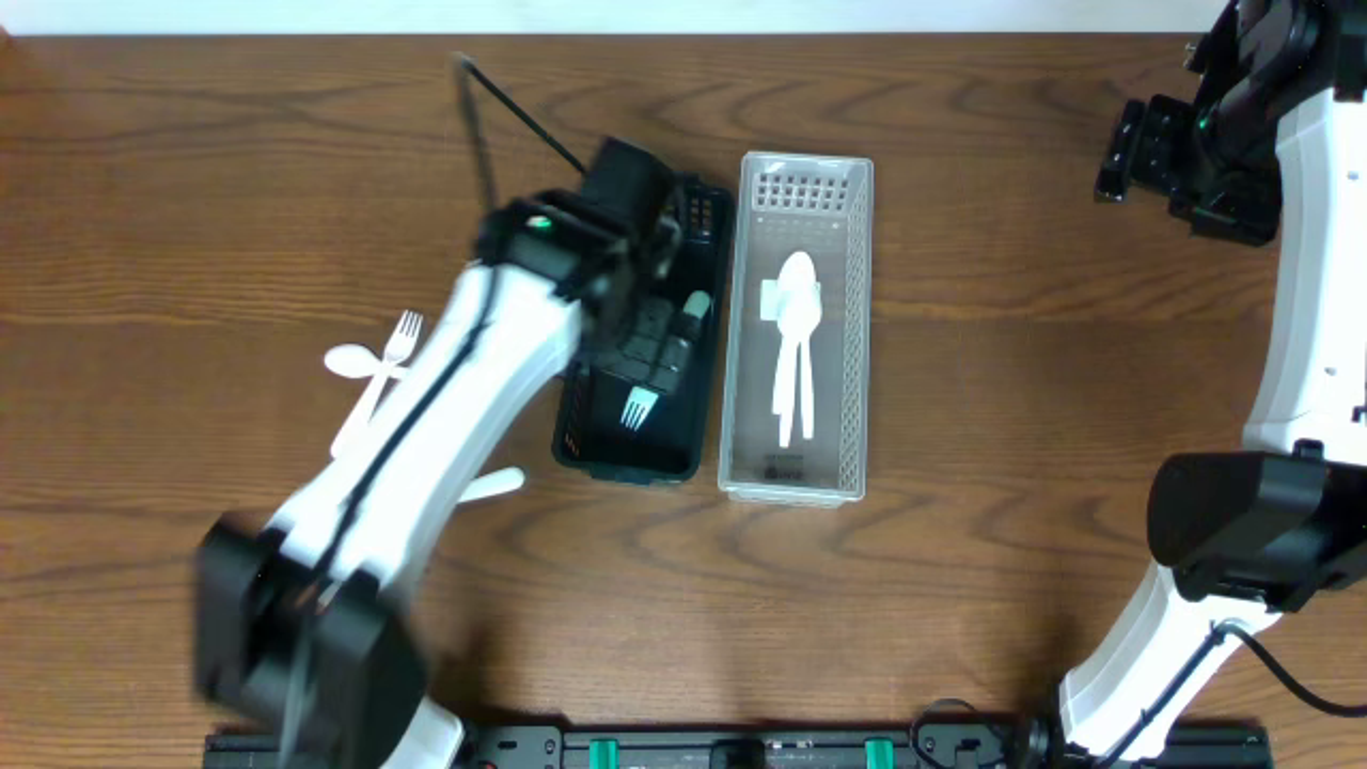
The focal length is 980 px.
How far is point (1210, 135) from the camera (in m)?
0.60
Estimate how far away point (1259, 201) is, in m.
0.64
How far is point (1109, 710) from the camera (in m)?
0.63
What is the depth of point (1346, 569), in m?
0.49
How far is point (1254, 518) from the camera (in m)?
0.46
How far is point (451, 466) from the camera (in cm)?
46.8
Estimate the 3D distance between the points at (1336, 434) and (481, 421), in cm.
40.2
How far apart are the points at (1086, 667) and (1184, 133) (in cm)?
36.3
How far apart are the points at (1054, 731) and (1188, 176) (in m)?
0.39
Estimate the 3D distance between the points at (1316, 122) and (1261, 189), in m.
0.19
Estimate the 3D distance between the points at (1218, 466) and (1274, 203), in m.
0.25
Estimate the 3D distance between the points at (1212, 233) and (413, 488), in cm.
58.6
